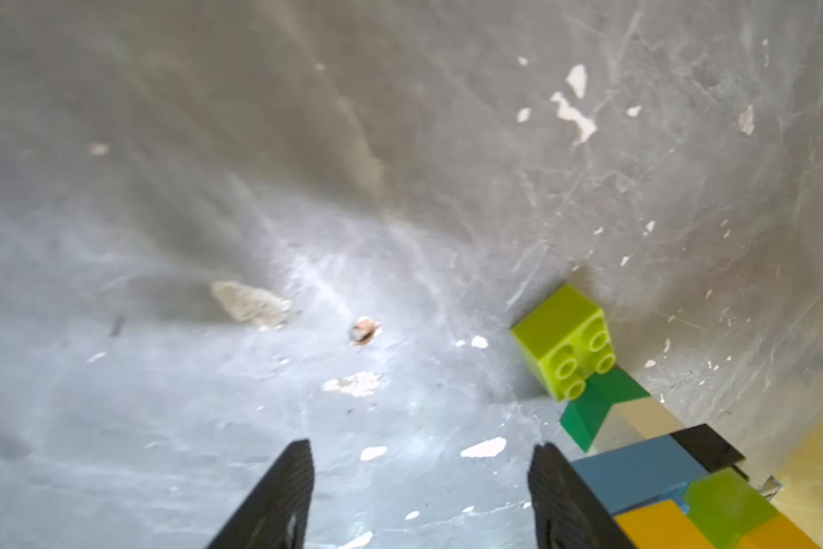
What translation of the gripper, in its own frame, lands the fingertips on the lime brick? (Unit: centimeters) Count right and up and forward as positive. (11.9, -6.2, 3.1)
